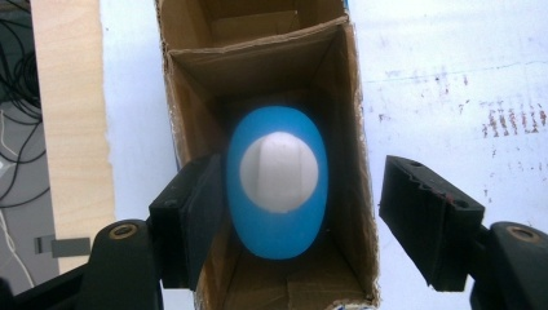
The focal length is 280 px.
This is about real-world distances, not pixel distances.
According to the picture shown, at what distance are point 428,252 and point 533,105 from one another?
1.135 feet

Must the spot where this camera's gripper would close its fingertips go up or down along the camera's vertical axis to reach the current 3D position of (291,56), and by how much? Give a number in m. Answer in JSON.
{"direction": "up", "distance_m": 0.071}

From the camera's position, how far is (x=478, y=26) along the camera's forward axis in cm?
30.9

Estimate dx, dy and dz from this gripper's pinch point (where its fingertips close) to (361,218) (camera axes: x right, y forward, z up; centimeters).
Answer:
(3.7, 3.7, -2.7)

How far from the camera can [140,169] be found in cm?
32.0

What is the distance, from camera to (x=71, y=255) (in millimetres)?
326

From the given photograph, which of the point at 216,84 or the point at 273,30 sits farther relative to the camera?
the point at 273,30

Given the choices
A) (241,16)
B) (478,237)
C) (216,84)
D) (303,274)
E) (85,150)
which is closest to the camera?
(478,237)

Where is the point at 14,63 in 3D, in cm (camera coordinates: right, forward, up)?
(-85.6, 92.0, 30.2)

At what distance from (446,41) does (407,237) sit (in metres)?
0.308

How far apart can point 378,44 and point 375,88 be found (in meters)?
0.049

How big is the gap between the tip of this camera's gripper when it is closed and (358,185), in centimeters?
5.2

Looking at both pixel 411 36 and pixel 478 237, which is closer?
pixel 478 237

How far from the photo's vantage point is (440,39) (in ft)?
1.016

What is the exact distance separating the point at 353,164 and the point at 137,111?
26.5 cm

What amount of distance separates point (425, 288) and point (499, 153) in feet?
0.562

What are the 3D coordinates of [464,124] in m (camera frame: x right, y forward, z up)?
(0.211, 0.309, 0.034)

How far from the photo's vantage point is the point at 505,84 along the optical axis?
0.309 m

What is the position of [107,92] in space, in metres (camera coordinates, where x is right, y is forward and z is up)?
(-0.192, 0.322, 0.073)

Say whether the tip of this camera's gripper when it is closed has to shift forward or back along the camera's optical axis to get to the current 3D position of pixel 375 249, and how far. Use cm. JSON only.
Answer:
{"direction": "forward", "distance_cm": 2.9}

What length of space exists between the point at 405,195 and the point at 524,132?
0.324m

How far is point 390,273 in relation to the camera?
310 millimetres

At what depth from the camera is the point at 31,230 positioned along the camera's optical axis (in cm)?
95.8

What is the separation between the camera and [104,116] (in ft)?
1.062

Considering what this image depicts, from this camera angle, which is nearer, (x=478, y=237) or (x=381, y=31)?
(x=478, y=237)

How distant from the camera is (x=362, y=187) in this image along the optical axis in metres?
0.146

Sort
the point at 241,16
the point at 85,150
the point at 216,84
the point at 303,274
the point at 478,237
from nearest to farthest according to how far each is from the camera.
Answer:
the point at 478,237 → the point at 303,274 → the point at 216,84 → the point at 241,16 → the point at 85,150
